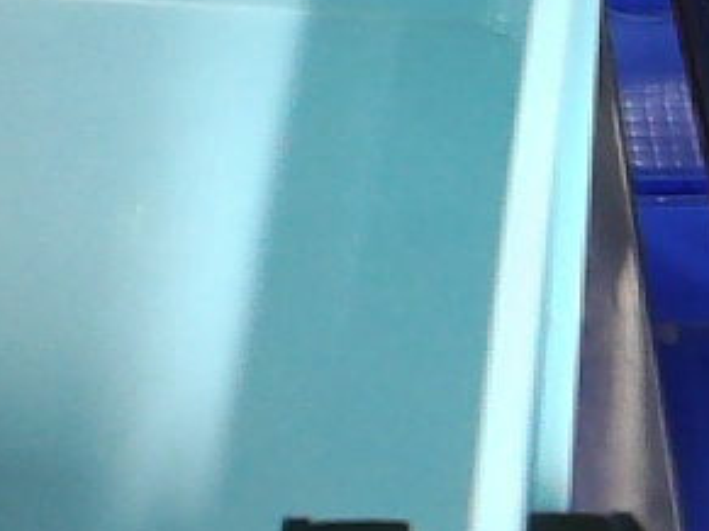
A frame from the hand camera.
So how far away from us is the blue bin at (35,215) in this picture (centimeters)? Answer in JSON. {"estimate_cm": 22.0}
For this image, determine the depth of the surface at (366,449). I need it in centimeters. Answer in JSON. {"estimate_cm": 20.7}
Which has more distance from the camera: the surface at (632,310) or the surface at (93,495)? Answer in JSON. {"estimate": "surface at (632,310)"}
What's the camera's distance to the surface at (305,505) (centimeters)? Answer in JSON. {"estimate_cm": 20.7}
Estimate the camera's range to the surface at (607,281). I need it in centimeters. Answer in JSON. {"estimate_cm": 39.1}
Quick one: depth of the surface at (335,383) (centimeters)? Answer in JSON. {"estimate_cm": 21.0}
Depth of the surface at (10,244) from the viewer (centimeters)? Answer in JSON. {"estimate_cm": 21.9}
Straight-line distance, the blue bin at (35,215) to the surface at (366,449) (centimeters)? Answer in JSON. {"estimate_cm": 7.2}
